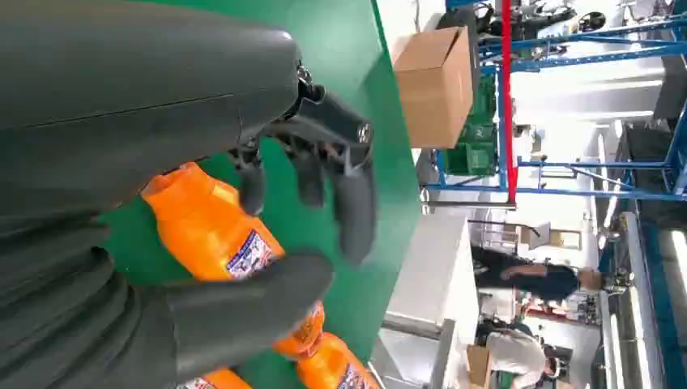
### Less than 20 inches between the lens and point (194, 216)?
yes

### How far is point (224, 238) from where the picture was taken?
11.9 inches

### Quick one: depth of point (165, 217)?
11.2 inches

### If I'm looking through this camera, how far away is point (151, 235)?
12.6 inches

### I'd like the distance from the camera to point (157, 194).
10.8 inches

